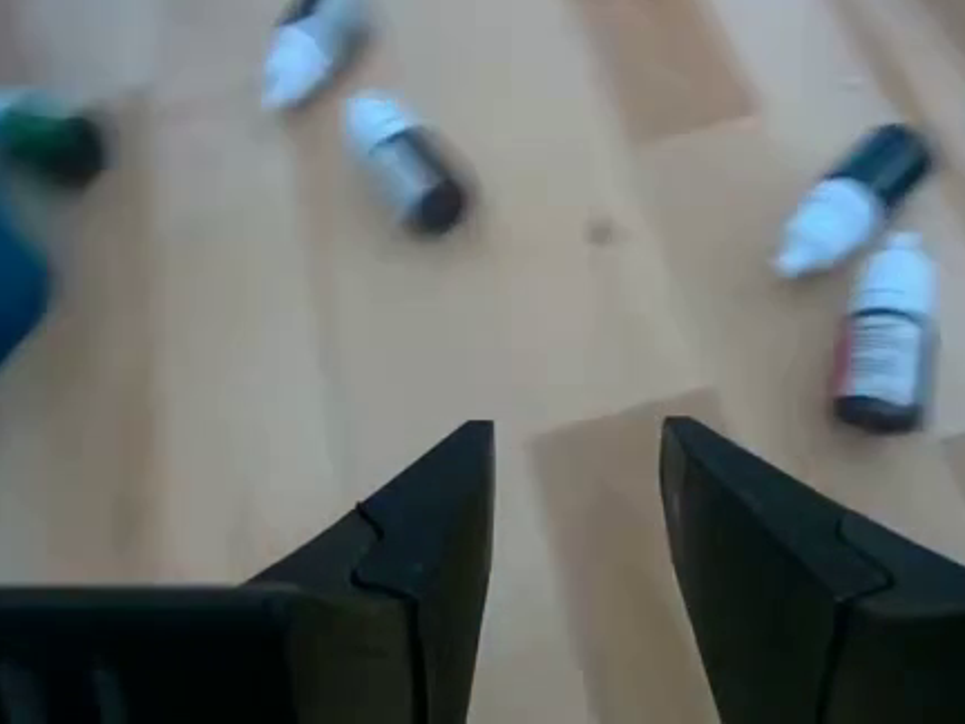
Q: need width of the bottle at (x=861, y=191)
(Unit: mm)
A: 18 mm
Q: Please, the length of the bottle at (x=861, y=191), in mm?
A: 50 mm
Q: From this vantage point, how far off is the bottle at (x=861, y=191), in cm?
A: 17.2 cm
